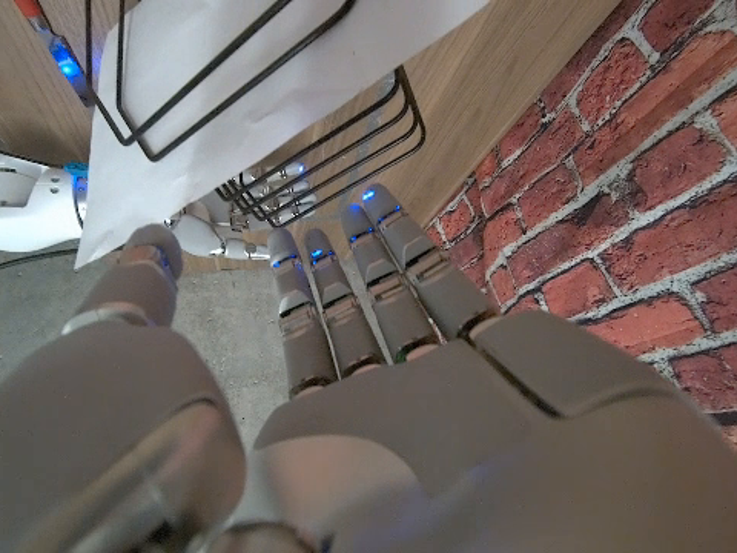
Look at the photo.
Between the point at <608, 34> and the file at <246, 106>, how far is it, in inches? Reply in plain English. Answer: Around 20.2 inches.
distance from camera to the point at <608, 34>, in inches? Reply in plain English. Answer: 18.4 inches or so.
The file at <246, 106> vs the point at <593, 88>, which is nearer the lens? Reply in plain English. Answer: The file at <246, 106> is closest.
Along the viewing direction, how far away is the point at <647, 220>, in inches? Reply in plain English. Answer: Around 17.2 inches.
